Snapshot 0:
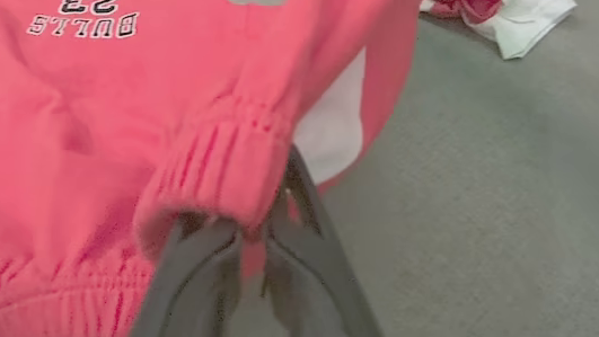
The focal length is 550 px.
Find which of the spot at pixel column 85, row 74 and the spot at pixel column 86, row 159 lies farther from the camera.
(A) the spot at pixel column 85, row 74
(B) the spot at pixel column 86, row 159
(A)
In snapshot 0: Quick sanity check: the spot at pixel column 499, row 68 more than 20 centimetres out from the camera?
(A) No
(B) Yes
(B)
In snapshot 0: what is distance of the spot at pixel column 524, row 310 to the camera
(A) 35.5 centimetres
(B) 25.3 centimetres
(B)
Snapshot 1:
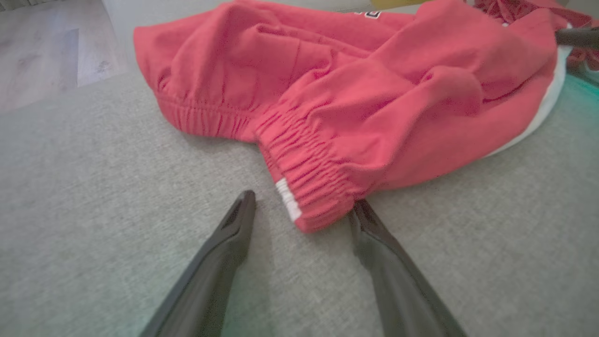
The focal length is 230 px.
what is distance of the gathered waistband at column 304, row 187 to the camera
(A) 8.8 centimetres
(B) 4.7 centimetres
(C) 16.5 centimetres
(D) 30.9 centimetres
(A)
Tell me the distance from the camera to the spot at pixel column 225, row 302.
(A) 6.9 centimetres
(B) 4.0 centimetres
(A)
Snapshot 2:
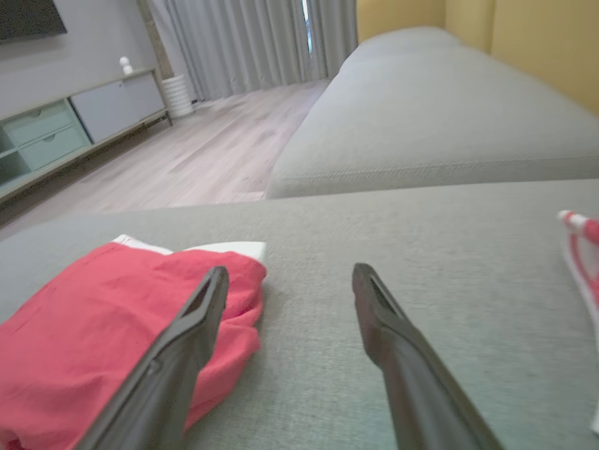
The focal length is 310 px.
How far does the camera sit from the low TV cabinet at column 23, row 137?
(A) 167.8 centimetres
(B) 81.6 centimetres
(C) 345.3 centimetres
(A)
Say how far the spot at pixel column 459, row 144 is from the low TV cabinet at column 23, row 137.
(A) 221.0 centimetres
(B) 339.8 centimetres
(A)
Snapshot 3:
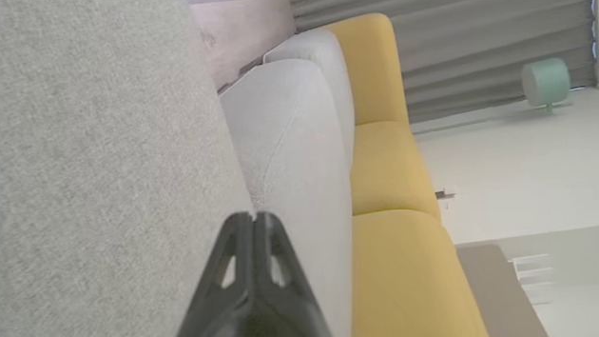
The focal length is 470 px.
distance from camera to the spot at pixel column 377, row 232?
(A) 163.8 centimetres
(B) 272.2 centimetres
(A)
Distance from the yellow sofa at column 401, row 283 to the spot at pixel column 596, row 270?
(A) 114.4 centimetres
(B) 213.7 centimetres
(A)
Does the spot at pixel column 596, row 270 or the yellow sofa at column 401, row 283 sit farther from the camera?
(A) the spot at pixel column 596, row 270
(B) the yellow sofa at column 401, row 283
(A)
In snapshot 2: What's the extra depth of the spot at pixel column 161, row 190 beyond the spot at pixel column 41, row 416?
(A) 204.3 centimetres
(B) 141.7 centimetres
(B)
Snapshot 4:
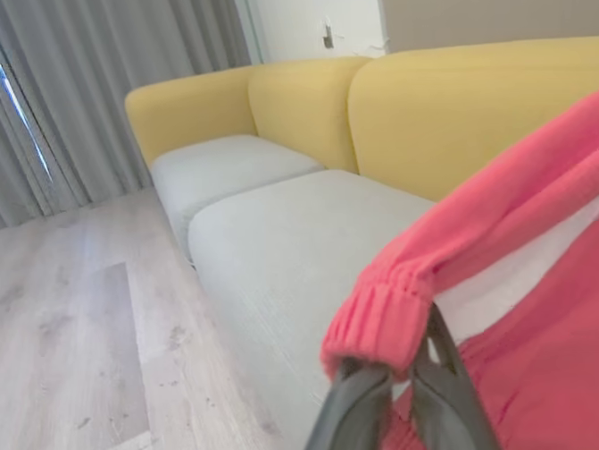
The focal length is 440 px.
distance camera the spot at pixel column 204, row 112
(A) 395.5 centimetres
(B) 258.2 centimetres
(B)
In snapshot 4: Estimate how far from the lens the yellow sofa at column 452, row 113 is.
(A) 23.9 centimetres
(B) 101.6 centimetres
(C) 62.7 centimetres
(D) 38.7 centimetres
(B)
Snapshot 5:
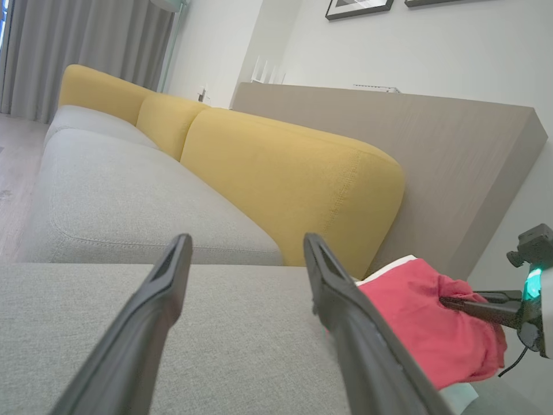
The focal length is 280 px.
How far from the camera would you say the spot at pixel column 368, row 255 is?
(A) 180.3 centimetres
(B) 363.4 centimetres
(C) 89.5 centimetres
(C)
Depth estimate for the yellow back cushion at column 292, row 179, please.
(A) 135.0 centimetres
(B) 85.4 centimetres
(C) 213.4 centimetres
(B)
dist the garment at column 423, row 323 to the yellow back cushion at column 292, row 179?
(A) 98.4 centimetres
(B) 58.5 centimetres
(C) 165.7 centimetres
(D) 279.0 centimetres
(B)
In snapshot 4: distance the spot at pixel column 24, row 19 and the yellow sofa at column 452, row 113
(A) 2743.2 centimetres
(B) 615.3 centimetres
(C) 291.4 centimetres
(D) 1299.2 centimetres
(C)
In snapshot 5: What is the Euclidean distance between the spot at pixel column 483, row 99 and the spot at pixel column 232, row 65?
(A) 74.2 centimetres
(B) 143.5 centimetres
(B)
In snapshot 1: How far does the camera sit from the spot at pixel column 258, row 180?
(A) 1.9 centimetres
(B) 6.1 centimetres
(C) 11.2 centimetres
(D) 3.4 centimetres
(C)
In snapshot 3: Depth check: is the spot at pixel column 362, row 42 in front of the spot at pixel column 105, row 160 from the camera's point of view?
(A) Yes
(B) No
(B)
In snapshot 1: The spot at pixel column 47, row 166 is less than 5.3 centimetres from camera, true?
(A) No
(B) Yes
(A)
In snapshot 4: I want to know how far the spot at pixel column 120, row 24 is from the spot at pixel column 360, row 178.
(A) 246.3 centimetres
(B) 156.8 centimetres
(A)
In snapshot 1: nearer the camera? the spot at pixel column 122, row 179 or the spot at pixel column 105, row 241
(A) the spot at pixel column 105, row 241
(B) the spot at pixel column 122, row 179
(A)
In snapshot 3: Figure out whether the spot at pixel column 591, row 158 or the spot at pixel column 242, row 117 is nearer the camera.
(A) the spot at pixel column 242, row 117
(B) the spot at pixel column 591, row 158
(A)
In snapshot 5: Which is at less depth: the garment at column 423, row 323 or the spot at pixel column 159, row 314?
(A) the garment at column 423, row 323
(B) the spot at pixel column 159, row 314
(B)
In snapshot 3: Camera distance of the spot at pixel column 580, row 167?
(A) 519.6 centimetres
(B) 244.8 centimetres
(B)
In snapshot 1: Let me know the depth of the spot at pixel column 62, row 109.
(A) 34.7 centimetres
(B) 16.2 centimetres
(B)
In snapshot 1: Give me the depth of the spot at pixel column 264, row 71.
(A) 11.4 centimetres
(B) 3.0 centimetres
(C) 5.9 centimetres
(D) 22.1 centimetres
(A)
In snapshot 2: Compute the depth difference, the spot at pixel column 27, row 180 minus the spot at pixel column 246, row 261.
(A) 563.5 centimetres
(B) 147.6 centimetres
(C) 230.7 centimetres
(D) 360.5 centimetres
(B)
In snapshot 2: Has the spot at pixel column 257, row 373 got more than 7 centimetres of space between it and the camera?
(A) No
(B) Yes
(B)
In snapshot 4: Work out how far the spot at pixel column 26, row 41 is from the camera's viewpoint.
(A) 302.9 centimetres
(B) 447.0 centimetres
(A)
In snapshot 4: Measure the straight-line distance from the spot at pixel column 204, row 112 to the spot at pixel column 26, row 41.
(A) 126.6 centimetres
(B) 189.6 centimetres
(A)
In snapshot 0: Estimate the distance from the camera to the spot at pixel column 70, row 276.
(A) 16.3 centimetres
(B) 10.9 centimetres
(A)
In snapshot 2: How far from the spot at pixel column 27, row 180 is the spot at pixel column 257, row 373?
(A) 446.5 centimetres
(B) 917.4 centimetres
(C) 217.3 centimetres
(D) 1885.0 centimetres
(C)
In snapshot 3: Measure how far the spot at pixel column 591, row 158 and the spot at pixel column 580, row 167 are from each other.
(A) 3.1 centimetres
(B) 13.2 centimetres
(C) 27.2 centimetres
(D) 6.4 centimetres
(B)
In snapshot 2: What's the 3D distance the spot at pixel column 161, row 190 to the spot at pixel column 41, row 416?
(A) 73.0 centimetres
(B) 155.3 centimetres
(B)
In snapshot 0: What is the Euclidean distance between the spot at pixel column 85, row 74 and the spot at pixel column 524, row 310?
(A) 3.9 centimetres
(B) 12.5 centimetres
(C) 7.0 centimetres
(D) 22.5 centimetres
(D)
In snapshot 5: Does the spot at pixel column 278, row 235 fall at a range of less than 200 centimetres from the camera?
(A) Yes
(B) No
(A)
